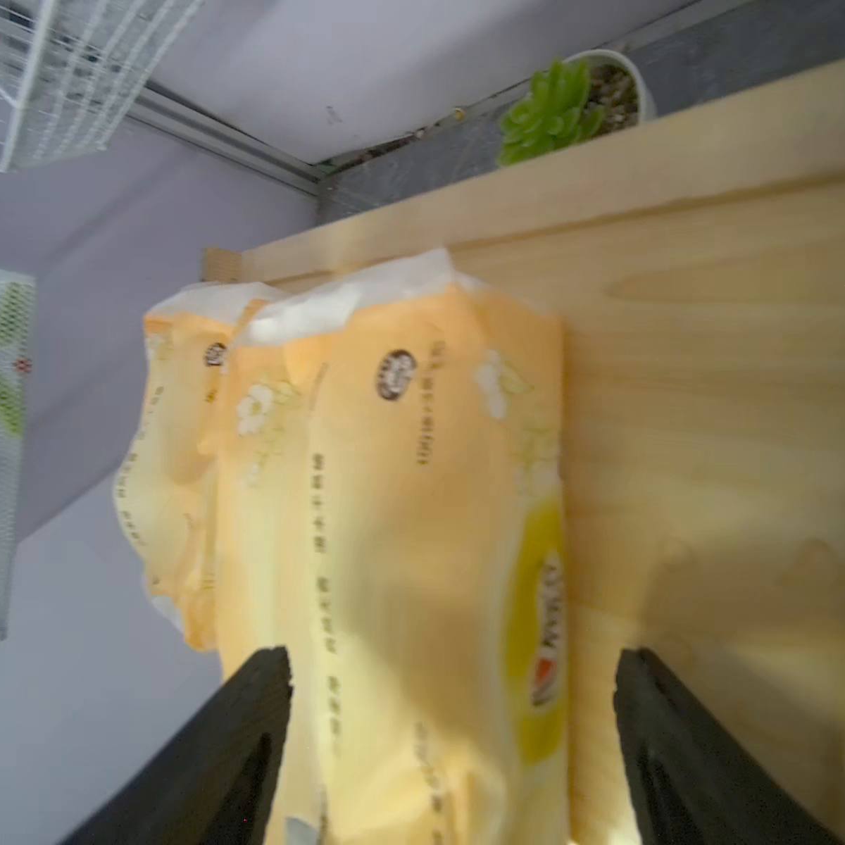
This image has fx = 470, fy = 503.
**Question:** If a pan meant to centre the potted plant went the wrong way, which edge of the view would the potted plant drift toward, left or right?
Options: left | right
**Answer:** right

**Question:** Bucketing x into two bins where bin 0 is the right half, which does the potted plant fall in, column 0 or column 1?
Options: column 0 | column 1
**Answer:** column 0

